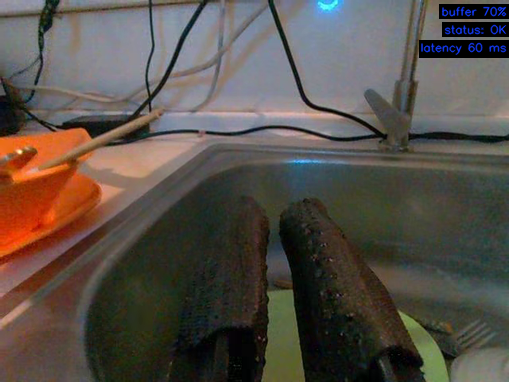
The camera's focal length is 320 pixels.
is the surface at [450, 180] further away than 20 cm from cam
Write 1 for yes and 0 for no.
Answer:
1
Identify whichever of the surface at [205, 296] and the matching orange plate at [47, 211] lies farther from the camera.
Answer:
The matching orange plate at [47, 211]
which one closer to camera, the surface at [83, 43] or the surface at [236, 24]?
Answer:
The surface at [236, 24]
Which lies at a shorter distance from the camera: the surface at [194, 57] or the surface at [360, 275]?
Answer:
The surface at [360, 275]
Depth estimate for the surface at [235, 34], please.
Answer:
About 43 cm
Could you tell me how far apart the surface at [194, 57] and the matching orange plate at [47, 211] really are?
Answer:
About 33 cm
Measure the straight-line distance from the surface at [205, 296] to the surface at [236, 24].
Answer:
About 45 cm
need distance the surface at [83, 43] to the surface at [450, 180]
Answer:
About 59 cm
